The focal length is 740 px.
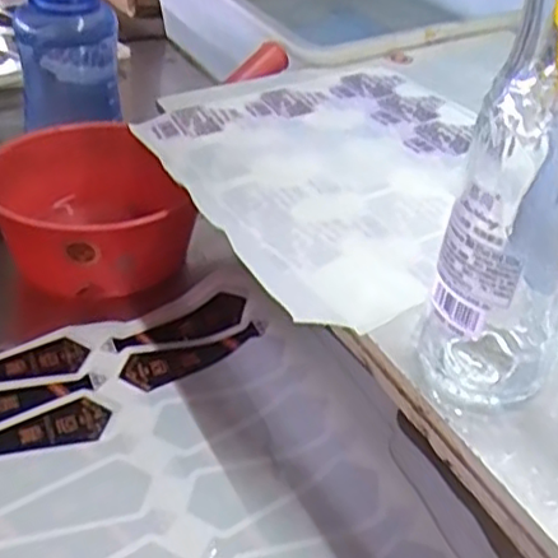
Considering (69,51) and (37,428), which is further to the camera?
(69,51)

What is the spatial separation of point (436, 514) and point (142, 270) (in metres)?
0.29

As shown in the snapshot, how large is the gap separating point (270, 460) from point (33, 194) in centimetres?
32.9

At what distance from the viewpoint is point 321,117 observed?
0.63 meters

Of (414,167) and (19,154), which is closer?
(414,167)

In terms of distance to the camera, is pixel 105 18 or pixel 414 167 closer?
pixel 414 167

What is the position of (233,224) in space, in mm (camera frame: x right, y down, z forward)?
(-30, -36, 492)

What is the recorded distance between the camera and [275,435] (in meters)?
0.49

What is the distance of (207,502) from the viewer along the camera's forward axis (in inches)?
17.73

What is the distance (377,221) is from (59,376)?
24.4 centimetres

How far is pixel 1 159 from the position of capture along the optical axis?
0.62 metres

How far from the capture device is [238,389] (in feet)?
1.72

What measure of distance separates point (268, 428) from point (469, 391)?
0.569 ft

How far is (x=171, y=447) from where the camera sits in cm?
48.4

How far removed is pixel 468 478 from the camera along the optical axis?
0.34m

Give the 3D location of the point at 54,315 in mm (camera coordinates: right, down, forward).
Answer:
(-174, 27, 593)

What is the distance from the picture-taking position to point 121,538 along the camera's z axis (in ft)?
1.40

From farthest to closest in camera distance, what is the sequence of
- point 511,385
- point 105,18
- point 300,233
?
point 105,18
point 300,233
point 511,385

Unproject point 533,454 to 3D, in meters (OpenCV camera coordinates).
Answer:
(0.116, 0.080, 0.339)

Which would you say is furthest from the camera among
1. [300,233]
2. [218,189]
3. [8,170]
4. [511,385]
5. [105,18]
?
[105,18]

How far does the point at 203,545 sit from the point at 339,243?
19.3 cm

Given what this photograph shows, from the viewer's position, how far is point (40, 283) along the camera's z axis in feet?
1.89

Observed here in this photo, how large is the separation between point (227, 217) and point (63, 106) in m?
0.42
